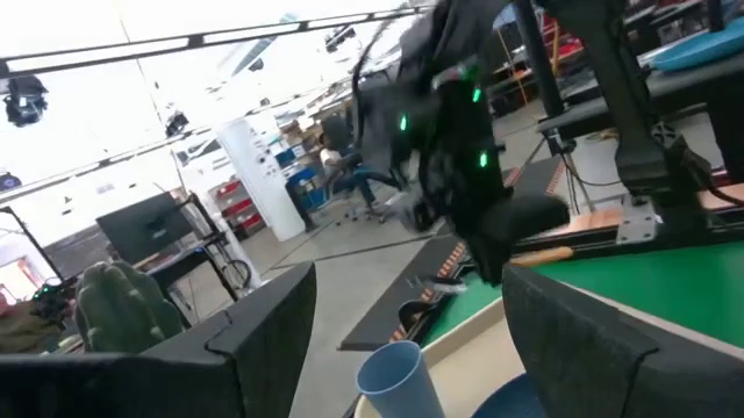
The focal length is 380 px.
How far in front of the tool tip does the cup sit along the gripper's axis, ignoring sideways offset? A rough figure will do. 9 inches.
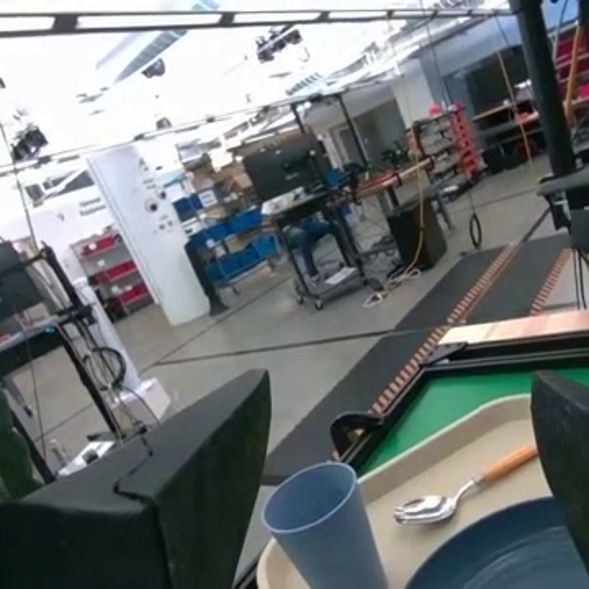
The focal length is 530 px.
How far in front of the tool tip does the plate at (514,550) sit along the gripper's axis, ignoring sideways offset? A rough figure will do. 10 inches.
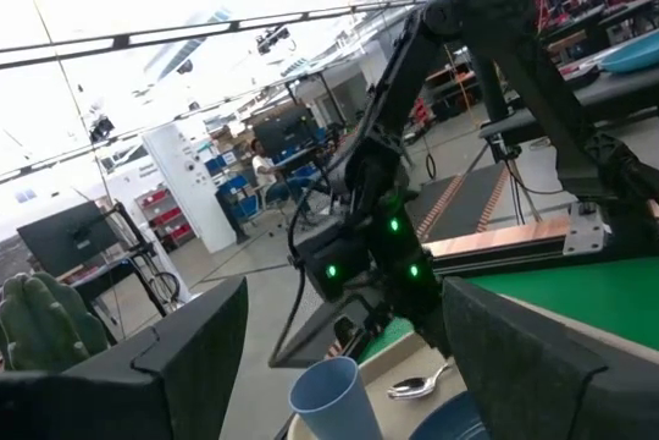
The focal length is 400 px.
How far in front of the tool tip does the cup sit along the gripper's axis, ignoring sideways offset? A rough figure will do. 12 inches.
